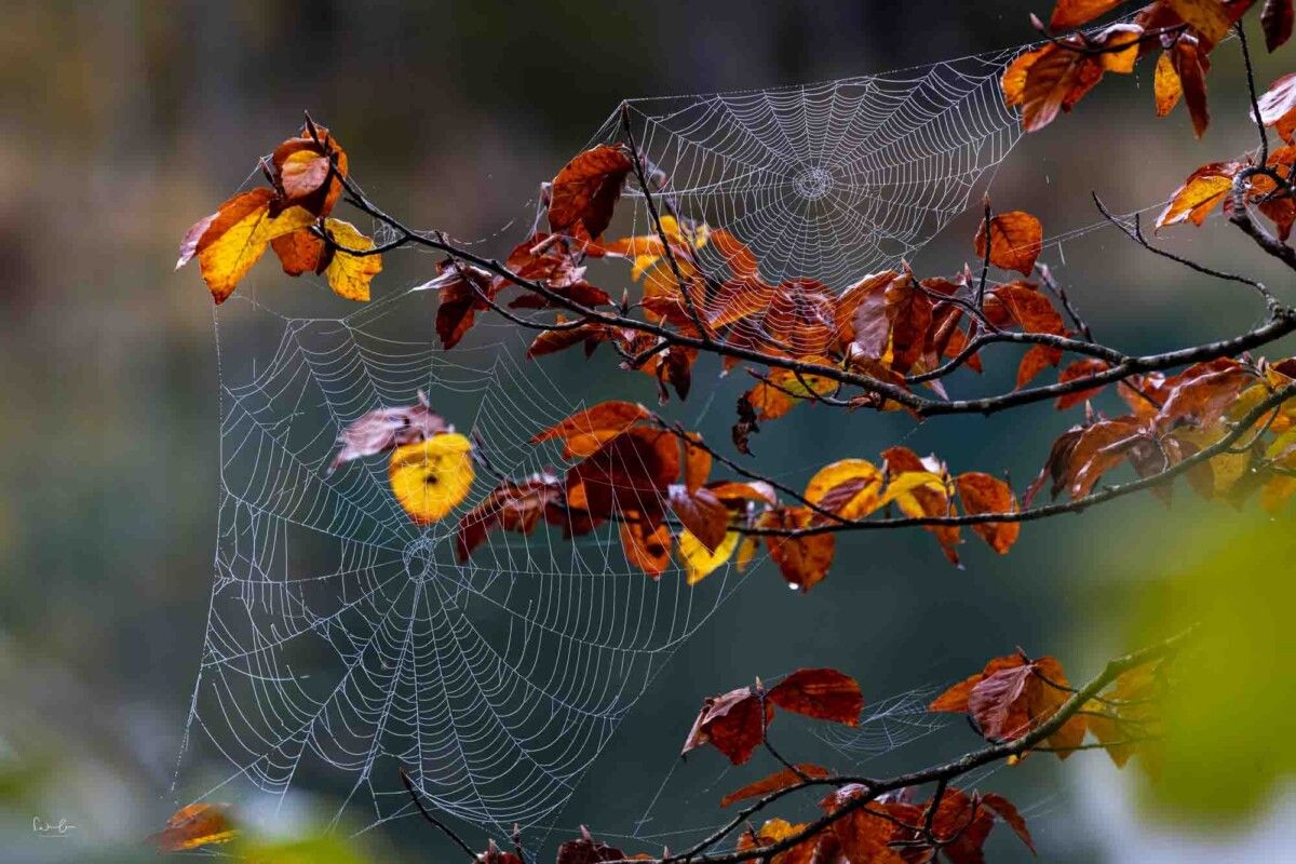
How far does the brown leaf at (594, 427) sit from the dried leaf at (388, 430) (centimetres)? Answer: 13.0 cm
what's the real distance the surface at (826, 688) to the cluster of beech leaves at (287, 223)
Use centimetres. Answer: 33.0 cm
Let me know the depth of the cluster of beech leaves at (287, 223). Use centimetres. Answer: 66.7 cm
